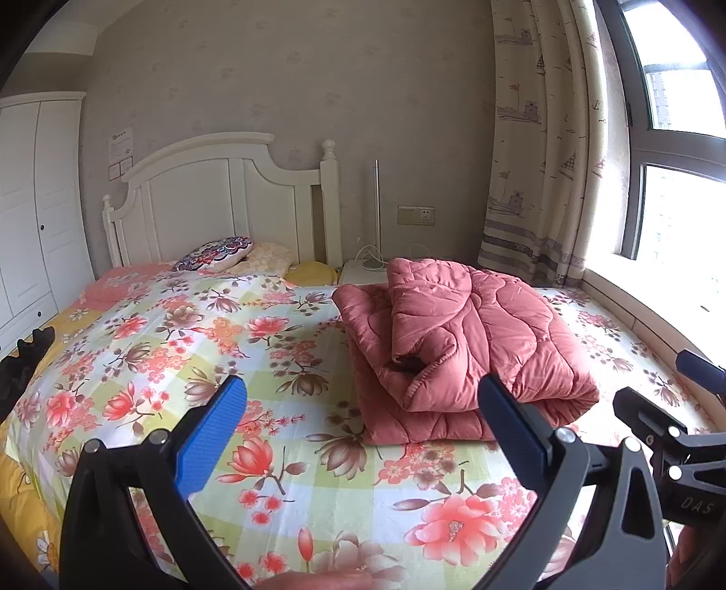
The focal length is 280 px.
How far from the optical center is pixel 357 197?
1.200m

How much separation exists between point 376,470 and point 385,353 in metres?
0.119

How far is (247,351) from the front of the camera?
425 mm

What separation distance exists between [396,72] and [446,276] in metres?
1.135

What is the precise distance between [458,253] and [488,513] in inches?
48.91

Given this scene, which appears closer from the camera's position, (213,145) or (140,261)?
(213,145)

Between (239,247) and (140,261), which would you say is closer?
(239,247)

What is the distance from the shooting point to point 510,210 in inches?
35.52

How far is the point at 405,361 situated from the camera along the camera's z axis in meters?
0.246

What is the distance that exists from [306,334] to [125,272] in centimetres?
145.6

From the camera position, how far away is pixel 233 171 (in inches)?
44.33

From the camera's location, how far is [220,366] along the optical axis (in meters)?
0.381

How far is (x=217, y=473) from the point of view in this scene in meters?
0.221

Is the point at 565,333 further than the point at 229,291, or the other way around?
the point at 229,291

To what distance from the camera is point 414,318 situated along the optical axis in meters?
0.275

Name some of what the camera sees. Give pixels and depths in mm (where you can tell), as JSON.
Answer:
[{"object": "white headboard", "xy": [227, 191], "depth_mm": 1162}, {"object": "wardrobe", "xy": [32, 200]}]

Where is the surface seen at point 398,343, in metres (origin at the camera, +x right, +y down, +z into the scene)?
(0.034, 0.040, 0.252)

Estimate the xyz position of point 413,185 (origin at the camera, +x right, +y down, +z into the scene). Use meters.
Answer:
(0.230, -0.506, 1.171)
